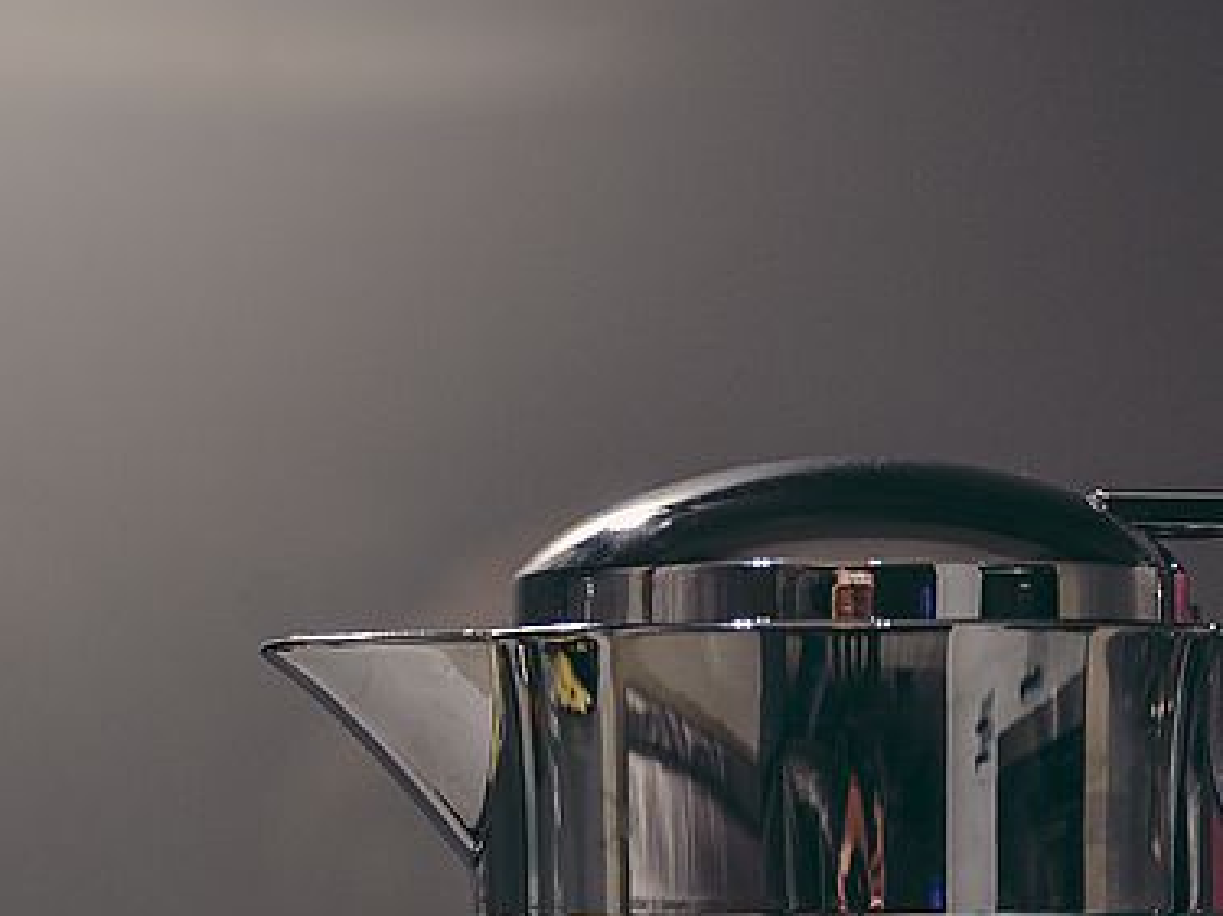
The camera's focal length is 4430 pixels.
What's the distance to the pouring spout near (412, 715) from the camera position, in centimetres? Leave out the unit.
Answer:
53.9
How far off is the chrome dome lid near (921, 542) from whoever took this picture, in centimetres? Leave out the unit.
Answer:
50.6
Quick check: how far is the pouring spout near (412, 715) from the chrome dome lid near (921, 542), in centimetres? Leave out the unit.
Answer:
7.2
